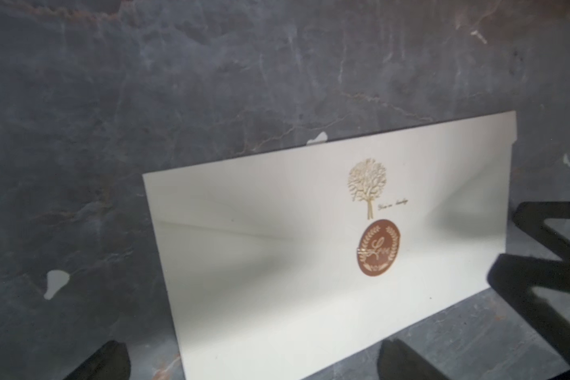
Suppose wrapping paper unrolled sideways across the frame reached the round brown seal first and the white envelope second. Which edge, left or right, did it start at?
right
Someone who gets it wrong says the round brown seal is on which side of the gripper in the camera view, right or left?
left
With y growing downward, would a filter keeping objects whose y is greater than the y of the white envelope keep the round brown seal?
no
